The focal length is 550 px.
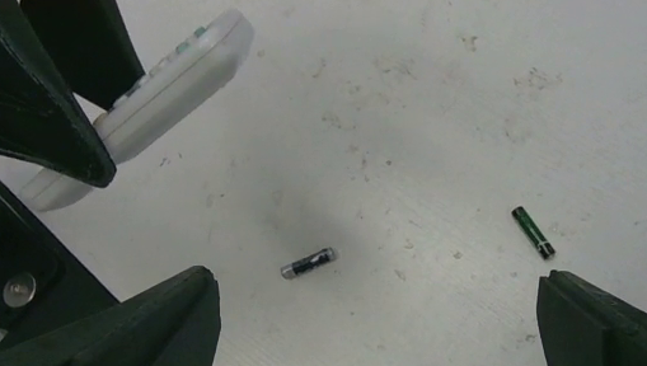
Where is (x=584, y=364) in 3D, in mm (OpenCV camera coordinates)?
(54, 38, 107)

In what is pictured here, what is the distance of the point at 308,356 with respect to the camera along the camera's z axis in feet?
1.33

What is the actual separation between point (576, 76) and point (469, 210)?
14.1cm

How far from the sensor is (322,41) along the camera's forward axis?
1.656ft

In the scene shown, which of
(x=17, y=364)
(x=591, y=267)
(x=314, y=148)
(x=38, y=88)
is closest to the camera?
(x=17, y=364)

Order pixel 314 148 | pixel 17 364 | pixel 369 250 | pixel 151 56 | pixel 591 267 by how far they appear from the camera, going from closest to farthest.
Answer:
pixel 17 364 < pixel 591 267 < pixel 369 250 < pixel 314 148 < pixel 151 56

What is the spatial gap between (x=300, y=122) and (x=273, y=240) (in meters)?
0.10

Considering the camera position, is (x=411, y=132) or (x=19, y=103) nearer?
(x=19, y=103)

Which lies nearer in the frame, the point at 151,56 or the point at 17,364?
the point at 17,364

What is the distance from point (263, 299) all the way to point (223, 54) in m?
0.25

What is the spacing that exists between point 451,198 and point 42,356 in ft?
1.18

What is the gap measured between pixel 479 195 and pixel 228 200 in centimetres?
20.6

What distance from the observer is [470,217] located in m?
0.41

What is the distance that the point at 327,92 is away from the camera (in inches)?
19.04

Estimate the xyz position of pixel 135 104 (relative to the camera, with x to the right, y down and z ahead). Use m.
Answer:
(-0.077, -0.032, 0.240)

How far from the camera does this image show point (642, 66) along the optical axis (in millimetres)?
413

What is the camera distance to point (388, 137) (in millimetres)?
451

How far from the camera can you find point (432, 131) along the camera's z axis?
443 millimetres

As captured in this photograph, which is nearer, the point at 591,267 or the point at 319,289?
the point at 591,267

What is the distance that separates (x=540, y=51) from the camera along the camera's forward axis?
0.44 meters

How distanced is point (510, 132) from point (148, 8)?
377 millimetres

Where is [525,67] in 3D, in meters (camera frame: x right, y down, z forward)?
(0.166, -0.094, 0.440)

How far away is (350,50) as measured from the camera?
49.3cm
